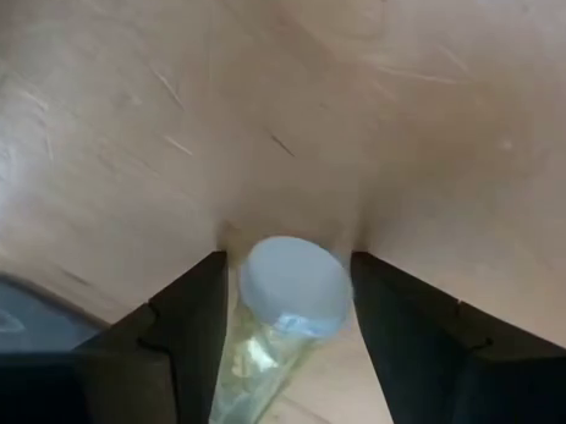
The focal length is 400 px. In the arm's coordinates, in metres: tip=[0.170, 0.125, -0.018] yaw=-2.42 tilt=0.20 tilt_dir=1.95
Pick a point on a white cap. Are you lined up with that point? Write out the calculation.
White cap: at (291, 296)
Where the gripper would land: (297, 269)
Gap right in the image: about -0.002 m
Gap up in the image: about 0.003 m
Image right, in the arm's axes = (cos(yaw), sin(yaw)) = (cos(-2.42), sin(-2.42)) = (-0.751, -0.661)
Image up, in the arm's axes = (-sin(yaw), cos(yaw)) = (0.661, -0.751)
Move = gap right * image right + gap up * image up = -0.002 * (-0.751, -0.661) + 0.003 * (0.661, -0.751) = (0.003, -0.001) m
New position = tip + move = (0.170, 0.125) + (0.003, -0.001) = (0.173, 0.124) m
Length of the move = sqrt(0.003^2 + (-0.001)^2) = 0.003 m
Lined up (within 0.02 m)? 0.003 < 0.02, so yes
